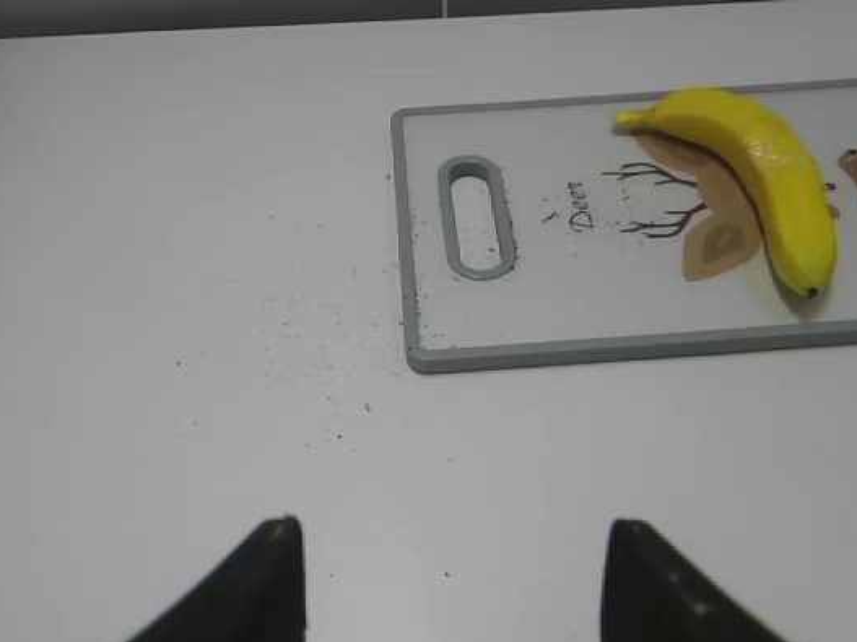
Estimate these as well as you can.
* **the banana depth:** 44 centimetres
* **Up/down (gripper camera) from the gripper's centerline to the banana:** up
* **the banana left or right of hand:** right
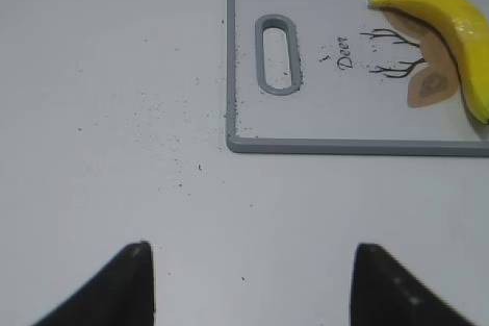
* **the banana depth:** 44 centimetres
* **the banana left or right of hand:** right
